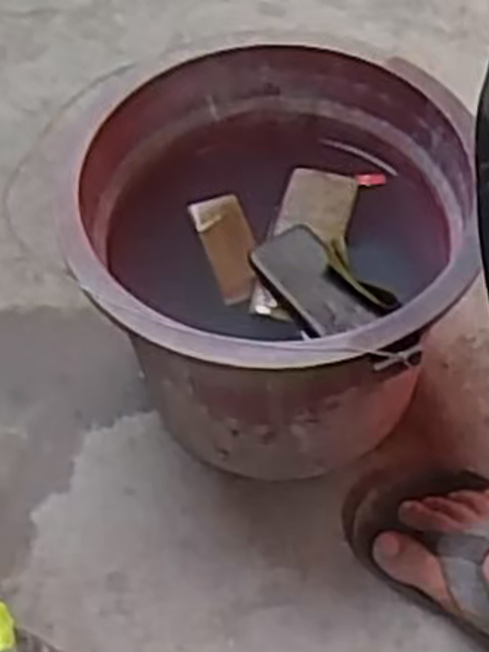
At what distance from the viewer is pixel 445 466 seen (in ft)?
2.567

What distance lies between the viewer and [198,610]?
732 millimetres

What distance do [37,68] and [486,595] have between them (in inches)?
25.01

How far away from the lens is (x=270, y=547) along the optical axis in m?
0.766

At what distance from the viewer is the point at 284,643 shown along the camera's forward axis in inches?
28.32

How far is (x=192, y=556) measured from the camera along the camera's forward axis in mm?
758

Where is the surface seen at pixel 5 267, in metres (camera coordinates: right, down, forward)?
(-0.197, -0.048, 0.909)

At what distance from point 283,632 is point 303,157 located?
1.107 ft

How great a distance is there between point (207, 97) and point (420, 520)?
1.080 ft

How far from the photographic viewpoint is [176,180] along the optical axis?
756 mm

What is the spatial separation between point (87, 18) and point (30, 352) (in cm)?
35.6

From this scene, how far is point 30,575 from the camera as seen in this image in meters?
0.749

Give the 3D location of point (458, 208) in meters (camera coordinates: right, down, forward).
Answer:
(0.144, -0.079, 0.711)

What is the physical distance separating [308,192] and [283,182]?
0.099ft

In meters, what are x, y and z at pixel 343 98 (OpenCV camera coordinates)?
(0.070, -0.160, 0.757)

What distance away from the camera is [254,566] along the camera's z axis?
0.756 meters

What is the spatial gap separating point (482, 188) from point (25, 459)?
0.451m

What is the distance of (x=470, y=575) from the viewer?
2.267ft
